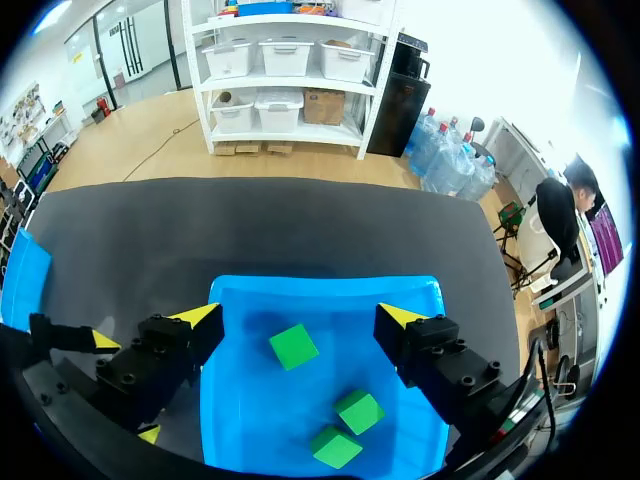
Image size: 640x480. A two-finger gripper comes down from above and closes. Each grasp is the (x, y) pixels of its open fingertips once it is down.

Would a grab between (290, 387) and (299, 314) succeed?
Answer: No

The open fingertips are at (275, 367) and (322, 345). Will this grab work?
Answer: Yes

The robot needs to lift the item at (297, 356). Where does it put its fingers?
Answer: [[259, 340], [326, 353]]

